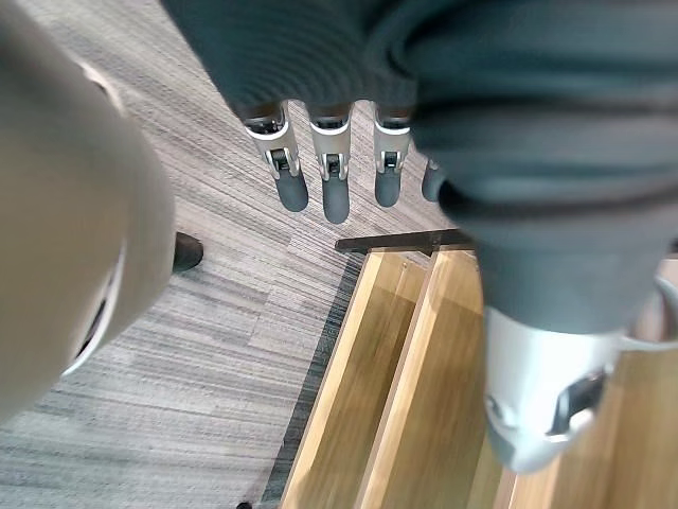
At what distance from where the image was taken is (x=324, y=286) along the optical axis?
67.5cm

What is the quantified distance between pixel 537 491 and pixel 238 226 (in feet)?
1.76

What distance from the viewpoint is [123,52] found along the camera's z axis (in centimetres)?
47.4

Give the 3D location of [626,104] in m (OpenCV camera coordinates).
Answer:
(0.037, -0.021, 0.042)

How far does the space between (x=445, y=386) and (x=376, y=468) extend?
14.3 cm

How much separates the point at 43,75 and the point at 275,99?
0.291ft

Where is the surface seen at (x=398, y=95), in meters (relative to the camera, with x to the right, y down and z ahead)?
(0.012, -0.041, 0.079)

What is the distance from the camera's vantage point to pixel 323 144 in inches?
5.66

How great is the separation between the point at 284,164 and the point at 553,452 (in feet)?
0.47

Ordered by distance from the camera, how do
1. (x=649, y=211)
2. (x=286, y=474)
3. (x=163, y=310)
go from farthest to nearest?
(x=286, y=474)
(x=163, y=310)
(x=649, y=211)

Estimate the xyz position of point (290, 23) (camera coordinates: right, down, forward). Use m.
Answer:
(-0.011, -0.045, 0.061)

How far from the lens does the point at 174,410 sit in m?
0.52

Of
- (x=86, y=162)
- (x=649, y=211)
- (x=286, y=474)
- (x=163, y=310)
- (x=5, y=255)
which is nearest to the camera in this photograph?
(x=649, y=211)

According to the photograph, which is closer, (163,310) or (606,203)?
(606,203)

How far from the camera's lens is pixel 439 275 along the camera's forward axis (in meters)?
0.46

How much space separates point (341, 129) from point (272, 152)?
0.106ft

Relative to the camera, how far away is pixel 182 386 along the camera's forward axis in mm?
523

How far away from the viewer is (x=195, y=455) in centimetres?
53.5

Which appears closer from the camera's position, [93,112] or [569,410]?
[569,410]

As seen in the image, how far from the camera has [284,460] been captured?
627mm

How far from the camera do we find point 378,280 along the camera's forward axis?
0.62 meters

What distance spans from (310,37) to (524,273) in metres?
0.06

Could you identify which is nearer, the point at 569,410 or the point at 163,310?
the point at 569,410
